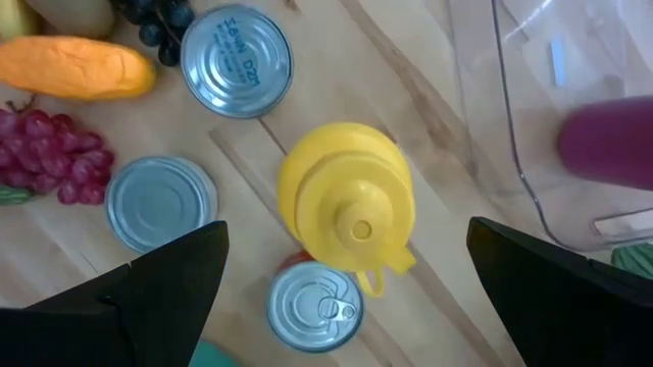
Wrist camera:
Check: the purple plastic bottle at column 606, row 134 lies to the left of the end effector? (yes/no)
no
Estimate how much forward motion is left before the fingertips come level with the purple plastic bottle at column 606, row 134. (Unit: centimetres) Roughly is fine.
I'd say 15 centimetres.
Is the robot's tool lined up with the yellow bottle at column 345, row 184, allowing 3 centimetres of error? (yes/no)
yes
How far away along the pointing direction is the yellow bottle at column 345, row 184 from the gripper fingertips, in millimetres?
About 14 millimetres, forward only.
